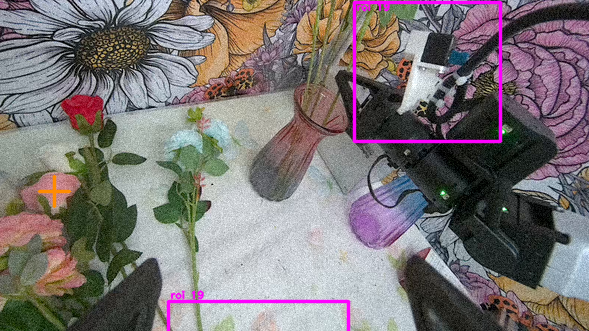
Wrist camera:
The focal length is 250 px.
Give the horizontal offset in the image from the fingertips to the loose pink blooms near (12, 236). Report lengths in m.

Left 0.268 m

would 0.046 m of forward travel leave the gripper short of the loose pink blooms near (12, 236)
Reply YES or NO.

YES

